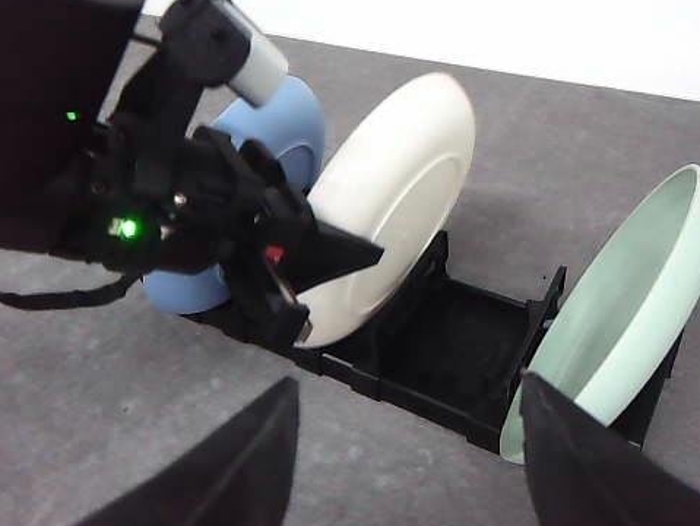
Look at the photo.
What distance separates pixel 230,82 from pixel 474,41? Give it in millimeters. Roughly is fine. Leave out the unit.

535

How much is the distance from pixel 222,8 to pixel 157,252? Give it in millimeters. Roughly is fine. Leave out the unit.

108

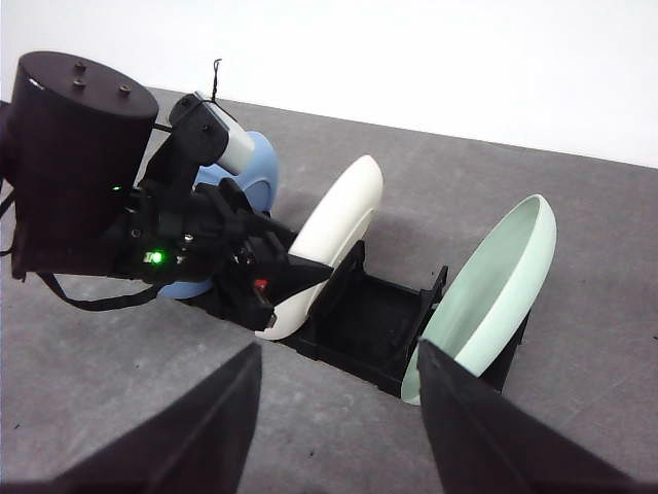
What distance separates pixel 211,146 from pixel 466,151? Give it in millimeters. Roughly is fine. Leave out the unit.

505

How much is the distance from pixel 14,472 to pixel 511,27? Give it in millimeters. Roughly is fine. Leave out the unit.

730

